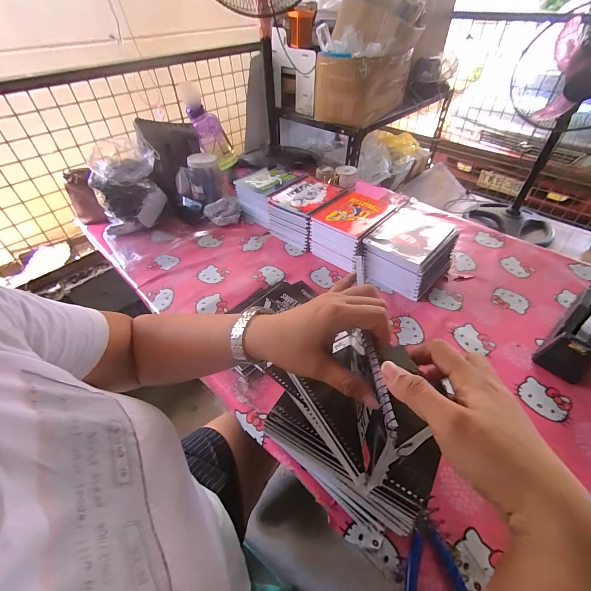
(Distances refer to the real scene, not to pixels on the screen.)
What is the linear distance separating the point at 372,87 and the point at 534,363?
38.20 inches

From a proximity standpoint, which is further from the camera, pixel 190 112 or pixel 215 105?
pixel 215 105

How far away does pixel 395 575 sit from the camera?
401 mm

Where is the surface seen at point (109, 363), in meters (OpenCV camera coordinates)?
(-0.214, 0.078, 0.349)

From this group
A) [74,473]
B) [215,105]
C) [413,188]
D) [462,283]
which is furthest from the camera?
[413,188]

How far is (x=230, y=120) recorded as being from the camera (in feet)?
4.279

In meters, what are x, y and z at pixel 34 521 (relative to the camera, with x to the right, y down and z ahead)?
(-0.153, 0.132, 0.178)

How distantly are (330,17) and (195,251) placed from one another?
1157 millimetres

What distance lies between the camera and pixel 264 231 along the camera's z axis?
973 mm

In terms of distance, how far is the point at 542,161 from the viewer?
140.7cm

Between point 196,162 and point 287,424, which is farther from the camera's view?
point 196,162

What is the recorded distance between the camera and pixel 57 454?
21.4 centimetres

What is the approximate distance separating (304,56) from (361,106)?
0.284 metres

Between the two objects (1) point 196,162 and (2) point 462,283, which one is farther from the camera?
(1) point 196,162

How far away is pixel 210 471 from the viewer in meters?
0.517

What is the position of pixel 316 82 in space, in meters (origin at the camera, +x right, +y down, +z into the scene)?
(0.078, -0.800, 1.146)

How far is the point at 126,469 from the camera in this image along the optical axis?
246 millimetres

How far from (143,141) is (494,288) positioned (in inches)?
42.59

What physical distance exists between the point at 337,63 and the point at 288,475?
1460 mm

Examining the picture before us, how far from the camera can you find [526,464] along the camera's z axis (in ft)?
0.552

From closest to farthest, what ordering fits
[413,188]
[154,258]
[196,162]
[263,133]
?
[154,258] → [196,162] → [263,133] → [413,188]

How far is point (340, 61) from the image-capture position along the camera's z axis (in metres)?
1.012

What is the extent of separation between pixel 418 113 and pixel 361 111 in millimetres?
774
